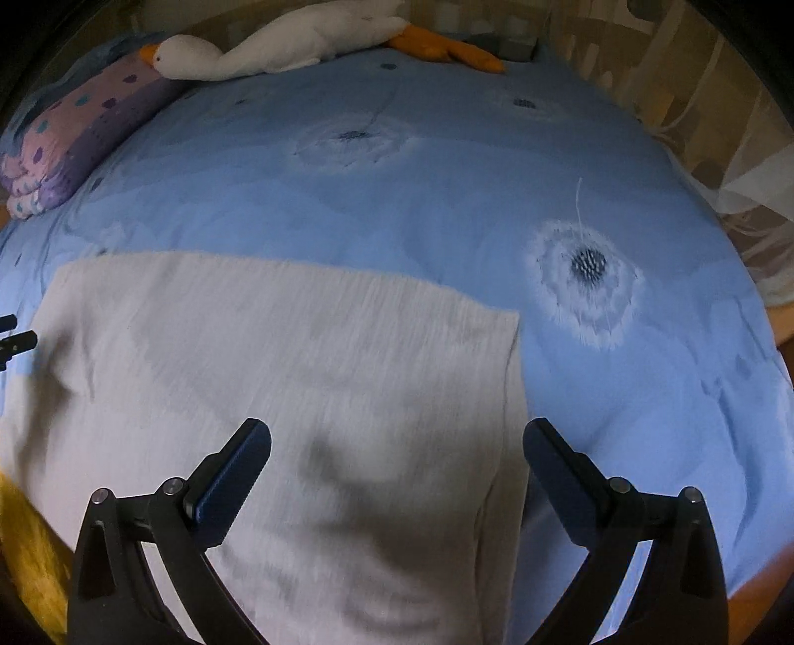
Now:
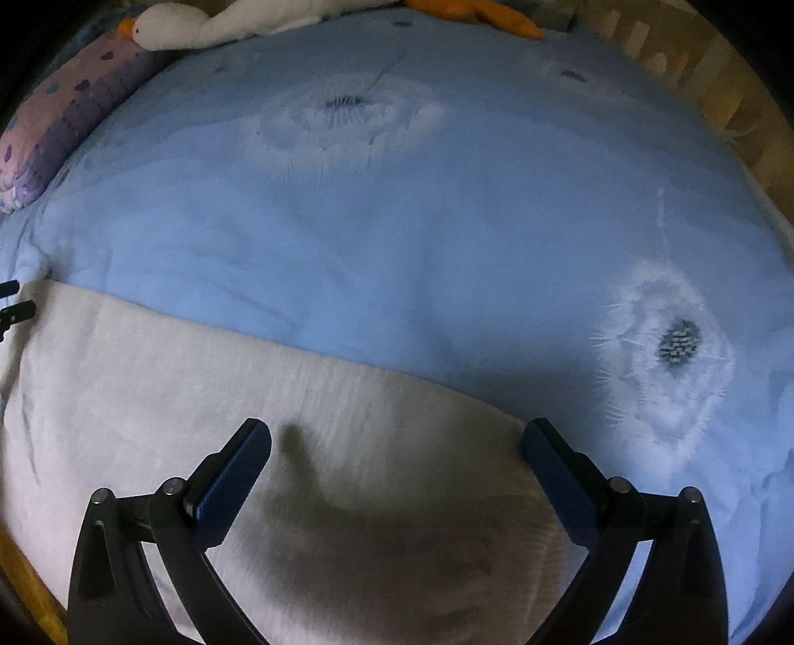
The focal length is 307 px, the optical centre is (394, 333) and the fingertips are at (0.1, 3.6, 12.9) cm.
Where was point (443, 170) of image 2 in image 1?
[421, 176]
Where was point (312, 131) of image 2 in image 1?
[334, 154]
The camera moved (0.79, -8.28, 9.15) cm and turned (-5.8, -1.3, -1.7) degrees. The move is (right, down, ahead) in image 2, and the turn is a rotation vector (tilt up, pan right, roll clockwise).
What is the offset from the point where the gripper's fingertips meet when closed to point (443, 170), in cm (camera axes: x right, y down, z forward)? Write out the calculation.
Match in image 1: (421, 176)
Lens distortion: too large to triangulate
Estimated depth: about 17.2 cm
Right of the camera: about 3.1 cm
Down from the camera: about -10.3 cm
Offset = (right, down, depth) - fingertips = (3.1, -10.3, 17.2) - (0.1, 3.6, 12.9) = (3.0, -13.9, 4.3) cm
Between the fingers? no
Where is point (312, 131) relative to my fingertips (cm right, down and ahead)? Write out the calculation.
Match in image 1: (334, 154)
Lens distortion: too large to triangulate
Estimated depth: about 19.7 cm
Right of the camera: about -6.5 cm
Down from the camera: about -16.0 cm
Offset = (right, down, depth) - fingertips = (-6.5, -16.0, 19.7) - (0.1, 3.6, 12.9) = (-6.6, -19.6, 6.8) cm
Between the fingers? no
